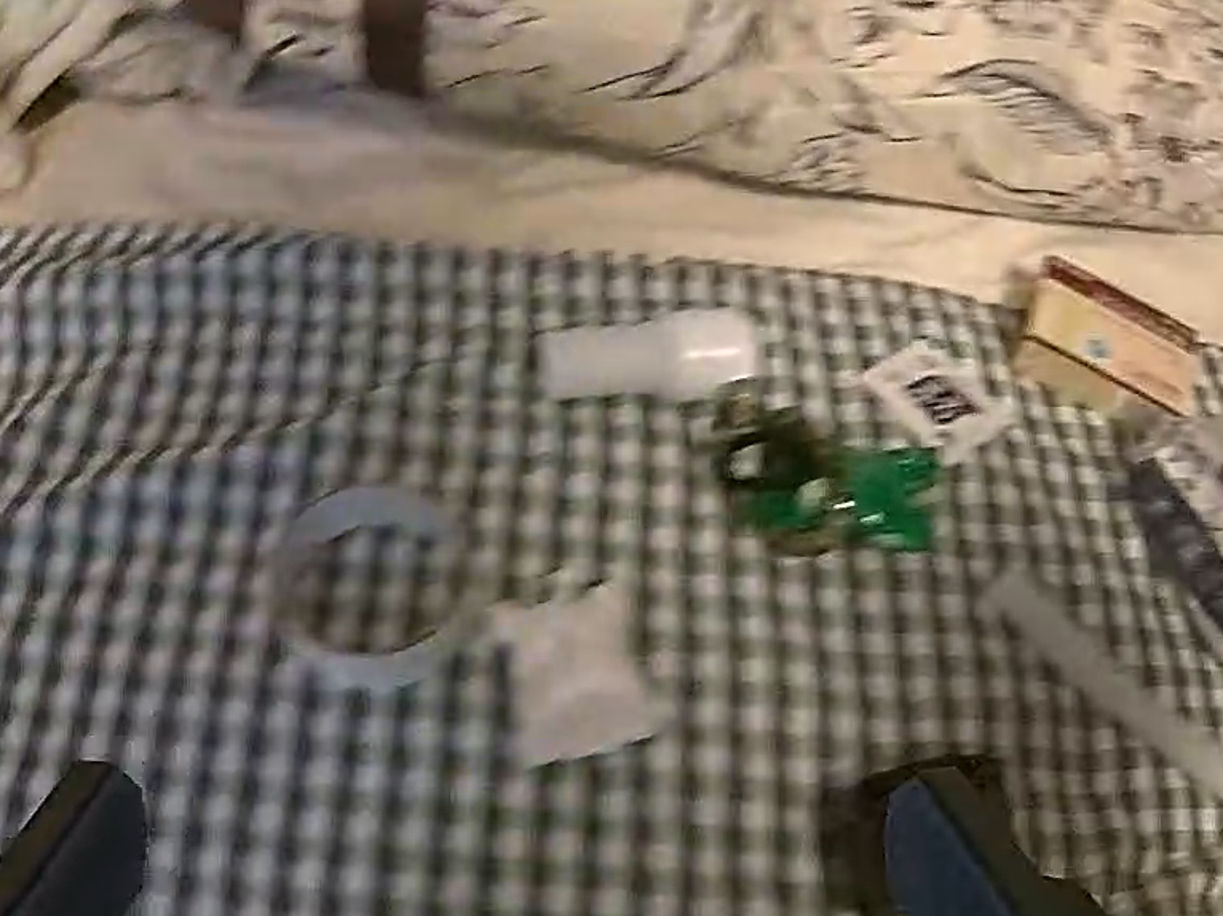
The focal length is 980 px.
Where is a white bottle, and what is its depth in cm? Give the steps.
Position in the image: (649, 355)
Edges: (541, 370), (760, 348)
Span in pixels = sqrt((760 - 541)^2 + (370 - 348)^2) = 220 px
Real span ≈ 10.1 cm
Depth = focal length * real span / span in pixels = 980 * 10.1 / 220 = 45.0 cm
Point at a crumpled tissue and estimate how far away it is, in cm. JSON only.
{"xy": [577, 682], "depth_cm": 37.9}
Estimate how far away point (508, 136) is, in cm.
53.9
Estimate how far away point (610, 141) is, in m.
0.52
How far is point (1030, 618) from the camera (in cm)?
39.8
